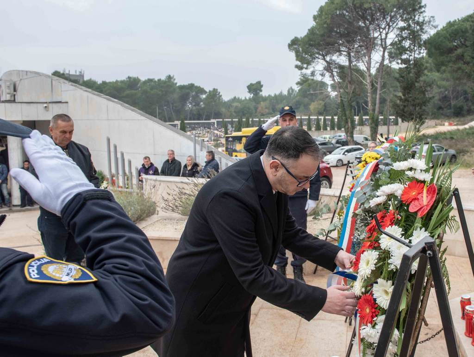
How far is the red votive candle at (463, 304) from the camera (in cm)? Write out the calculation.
Edge pixels: (462, 295), (464, 319)
Physical size ~ 16.6 cm
Size in pixels = sqrt((464 - 462)**2 + (319 - 295)**2) = 24 px
Focal length ~ 440 px
Depth = focal length * physical size / size in pixels = 440 * 16.6 / 24 = 304.3 cm
